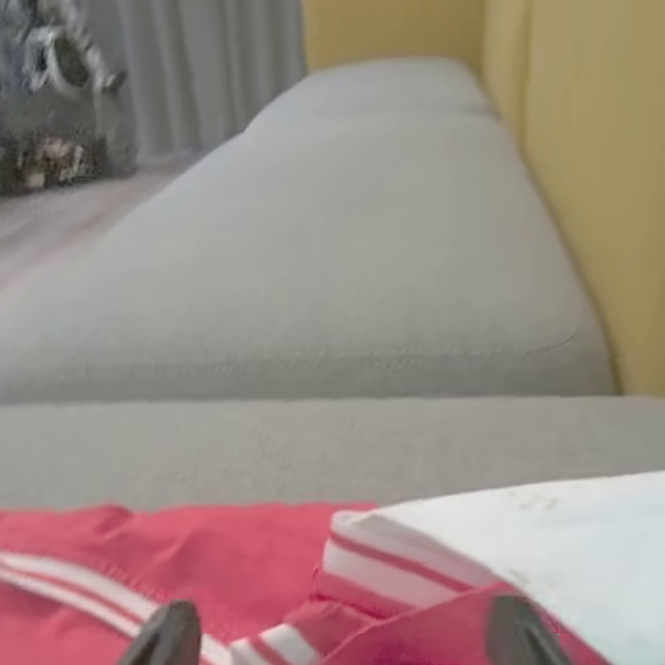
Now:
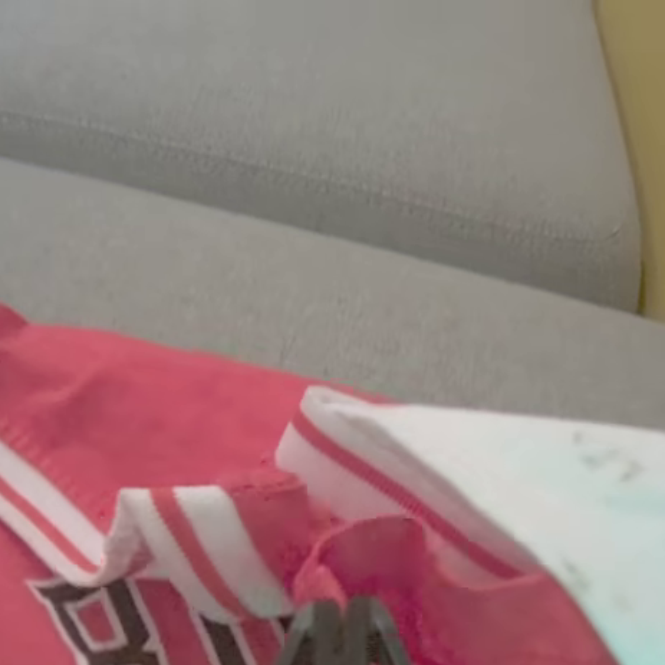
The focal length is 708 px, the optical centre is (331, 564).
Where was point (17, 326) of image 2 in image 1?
[128, 516]
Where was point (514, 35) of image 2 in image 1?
[454, 201]
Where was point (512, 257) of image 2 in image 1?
[490, 375]
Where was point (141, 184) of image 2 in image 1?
[181, 395]
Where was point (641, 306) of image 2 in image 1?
[616, 385]
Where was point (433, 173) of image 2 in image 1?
[408, 328]
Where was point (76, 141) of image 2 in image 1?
[126, 375]
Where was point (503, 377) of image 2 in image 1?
[487, 469]
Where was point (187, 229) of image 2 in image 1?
[226, 421]
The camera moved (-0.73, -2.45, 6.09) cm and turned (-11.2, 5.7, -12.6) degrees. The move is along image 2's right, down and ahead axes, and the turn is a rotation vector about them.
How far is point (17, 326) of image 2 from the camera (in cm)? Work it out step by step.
In image 1: (128, 516)
Lens distortion: small
With the camera's turn undone = (128, 516) rotated by (11.2, -5.7, 12.6) degrees = (72, 315)
Parallax in x = 72 − 17 = 55 px
Pixels from centre = 72 − 331 = -259 px
Depth = (focal length × move right − pixels from centre × move ahead) / parallax = (708 × (-0.73) − (-259) × 6.09) / 55 = (-516.84 − (-1577.31)) / 55 = 1060.47 / 55 = 19.3 cm
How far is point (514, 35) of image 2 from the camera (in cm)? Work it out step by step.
In image 1: (454, 201)
Lens distortion: too large to triangulate
Depth by eye ≈ 64.1 cm
